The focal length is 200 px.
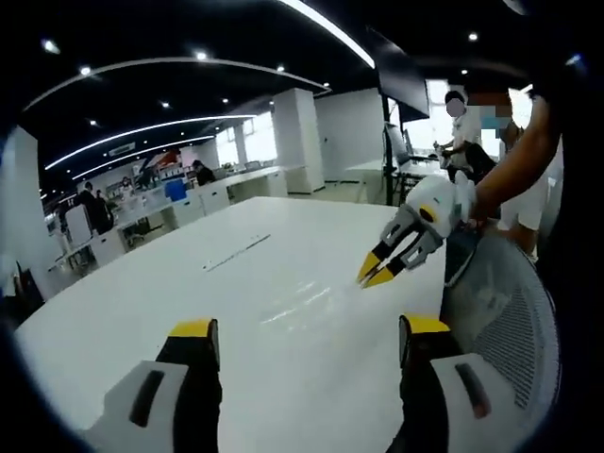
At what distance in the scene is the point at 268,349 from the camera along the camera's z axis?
11.32 inches

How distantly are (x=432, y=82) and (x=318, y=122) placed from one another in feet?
10.09

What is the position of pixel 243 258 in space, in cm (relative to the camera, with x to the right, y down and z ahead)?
(-20.4, 8.9, 59.8)

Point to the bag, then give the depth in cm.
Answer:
(302, 307), 38.0 cm

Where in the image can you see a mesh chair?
[505, 321]

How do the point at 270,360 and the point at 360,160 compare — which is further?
the point at 360,160

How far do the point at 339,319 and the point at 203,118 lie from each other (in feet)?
19.71

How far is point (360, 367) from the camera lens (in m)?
0.24

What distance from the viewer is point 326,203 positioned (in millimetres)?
1051

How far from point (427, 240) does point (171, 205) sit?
2573 mm

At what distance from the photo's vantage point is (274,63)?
2.83 metres

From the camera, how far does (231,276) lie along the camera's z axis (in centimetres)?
50.7

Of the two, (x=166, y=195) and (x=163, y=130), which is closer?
(x=166, y=195)

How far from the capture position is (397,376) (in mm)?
207

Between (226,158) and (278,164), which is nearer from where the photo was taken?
(278,164)

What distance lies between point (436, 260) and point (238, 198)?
360.4cm

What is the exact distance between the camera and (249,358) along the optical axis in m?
0.27

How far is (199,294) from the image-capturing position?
438 mm

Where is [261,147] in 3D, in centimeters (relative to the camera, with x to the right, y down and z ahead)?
(-135.0, -235.0, 536.3)
